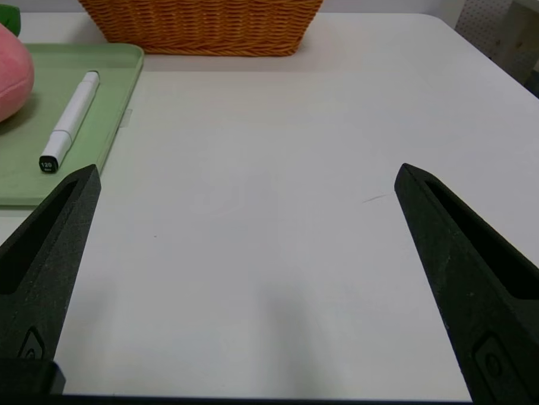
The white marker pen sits 30 centimetres from the camera.
